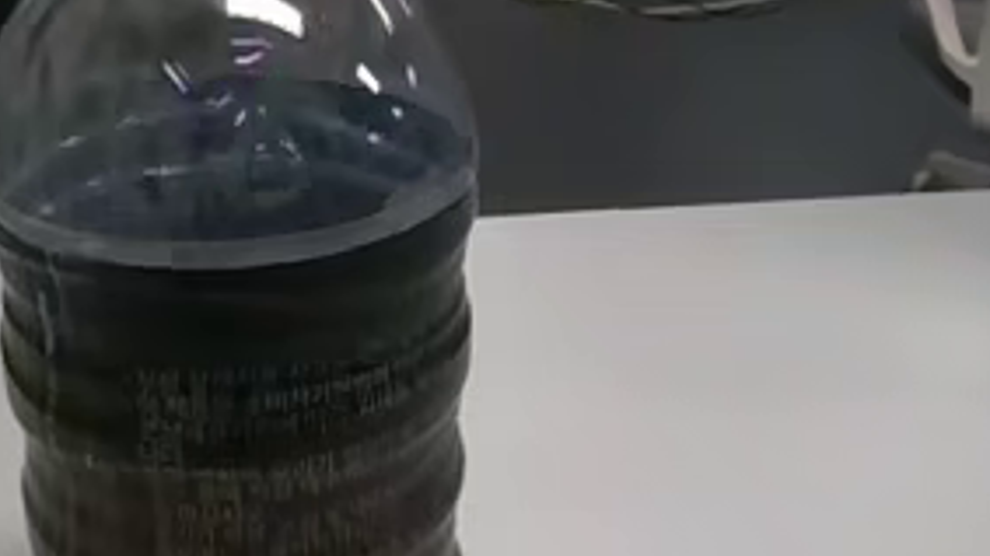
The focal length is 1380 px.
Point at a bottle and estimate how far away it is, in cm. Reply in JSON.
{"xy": [229, 201], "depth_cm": 16.3}
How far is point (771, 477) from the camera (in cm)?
34.5
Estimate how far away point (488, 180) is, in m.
2.67
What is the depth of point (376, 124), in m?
0.17
